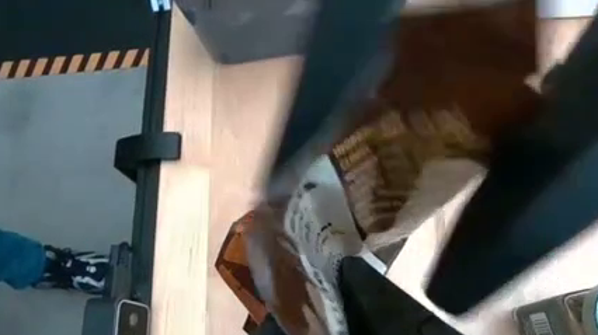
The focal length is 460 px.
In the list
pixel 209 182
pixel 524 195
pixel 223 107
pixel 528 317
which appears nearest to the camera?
pixel 524 195

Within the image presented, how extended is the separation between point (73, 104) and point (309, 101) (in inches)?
61.15

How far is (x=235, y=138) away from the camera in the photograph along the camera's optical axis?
39.8cm

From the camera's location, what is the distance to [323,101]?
6.5 centimetres

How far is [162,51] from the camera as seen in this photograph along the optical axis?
0.44 meters

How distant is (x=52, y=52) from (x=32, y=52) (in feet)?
0.24

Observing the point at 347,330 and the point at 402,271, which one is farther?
the point at 402,271

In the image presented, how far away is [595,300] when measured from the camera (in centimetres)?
22.3

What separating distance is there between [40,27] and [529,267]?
185.4 centimetres

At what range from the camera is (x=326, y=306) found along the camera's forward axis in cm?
7.6

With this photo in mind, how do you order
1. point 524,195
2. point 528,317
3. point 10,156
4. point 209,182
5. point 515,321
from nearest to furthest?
point 524,195
point 528,317
point 515,321
point 209,182
point 10,156

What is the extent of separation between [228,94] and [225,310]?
19.2 cm

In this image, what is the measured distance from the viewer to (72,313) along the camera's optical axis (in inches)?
44.95

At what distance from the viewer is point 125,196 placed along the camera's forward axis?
1277mm

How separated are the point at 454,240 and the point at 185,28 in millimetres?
423

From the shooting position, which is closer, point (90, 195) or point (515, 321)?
point (515, 321)

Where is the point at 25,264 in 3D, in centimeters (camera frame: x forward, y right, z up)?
(103.9, -64.5, -22.8)

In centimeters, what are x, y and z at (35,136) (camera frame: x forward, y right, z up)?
(139.5, -82.0, 9.6)

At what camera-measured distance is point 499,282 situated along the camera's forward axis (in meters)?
0.07

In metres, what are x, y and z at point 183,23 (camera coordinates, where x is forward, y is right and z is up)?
(0.455, -0.115, 0.143)

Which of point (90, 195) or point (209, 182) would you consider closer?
point (209, 182)

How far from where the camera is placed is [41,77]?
1490mm

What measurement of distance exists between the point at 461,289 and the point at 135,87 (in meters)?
1.49
